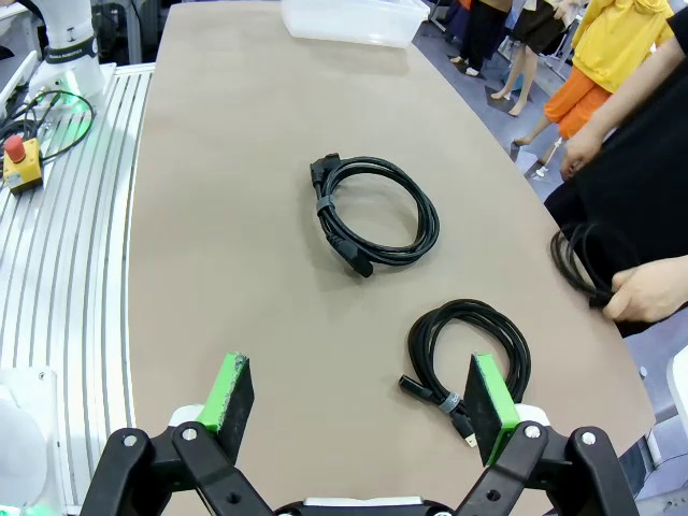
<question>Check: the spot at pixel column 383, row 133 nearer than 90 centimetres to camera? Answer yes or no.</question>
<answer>yes</answer>
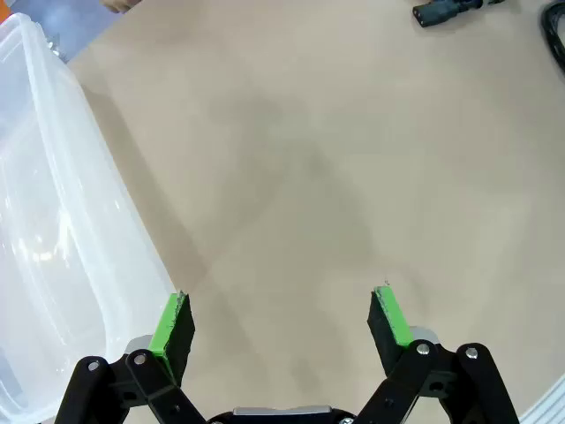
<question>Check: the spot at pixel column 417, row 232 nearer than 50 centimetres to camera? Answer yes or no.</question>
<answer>yes</answer>
